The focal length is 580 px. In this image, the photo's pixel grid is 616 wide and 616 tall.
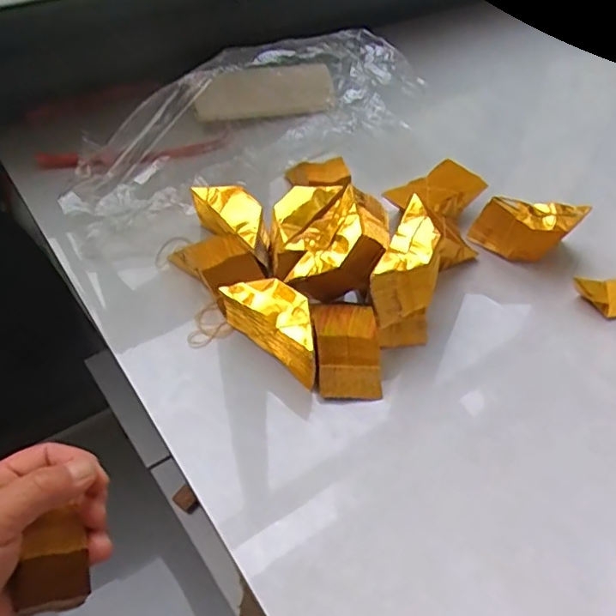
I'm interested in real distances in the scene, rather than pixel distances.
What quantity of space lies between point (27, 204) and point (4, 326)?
0.313 metres

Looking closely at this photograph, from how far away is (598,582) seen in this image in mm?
339

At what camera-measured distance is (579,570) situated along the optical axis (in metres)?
0.342

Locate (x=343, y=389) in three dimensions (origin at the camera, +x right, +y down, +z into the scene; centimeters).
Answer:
(2.5, 5.7, 41.2)

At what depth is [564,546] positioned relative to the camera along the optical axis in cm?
35.0

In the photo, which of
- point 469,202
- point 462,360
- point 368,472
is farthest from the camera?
point 469,202

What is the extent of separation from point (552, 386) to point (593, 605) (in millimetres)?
146

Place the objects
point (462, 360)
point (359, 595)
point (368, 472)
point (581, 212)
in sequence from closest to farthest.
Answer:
point (359, 595), point (368, 472), point (462, 360), point (581, 212)

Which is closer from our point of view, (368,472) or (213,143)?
(368,472)

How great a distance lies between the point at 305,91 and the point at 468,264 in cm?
26.1

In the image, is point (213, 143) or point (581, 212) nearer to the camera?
point (581, 212)

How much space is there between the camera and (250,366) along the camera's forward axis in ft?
1.426

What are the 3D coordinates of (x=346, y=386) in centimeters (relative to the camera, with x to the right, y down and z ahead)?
(2.7, 5.5, 41.1)

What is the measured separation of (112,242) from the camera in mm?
501

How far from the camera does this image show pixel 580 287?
480 mm

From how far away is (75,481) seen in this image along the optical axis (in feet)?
1.026

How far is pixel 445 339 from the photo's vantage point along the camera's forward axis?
45.1cm

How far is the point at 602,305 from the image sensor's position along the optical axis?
47.8 cm

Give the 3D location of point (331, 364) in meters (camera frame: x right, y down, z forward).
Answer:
(0.017, 0.039, 0.409)

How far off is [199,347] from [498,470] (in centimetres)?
22.7

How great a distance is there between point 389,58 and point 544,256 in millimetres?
260

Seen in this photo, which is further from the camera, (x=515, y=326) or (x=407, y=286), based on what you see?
(x=515, y=326)

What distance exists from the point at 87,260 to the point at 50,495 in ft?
0.786
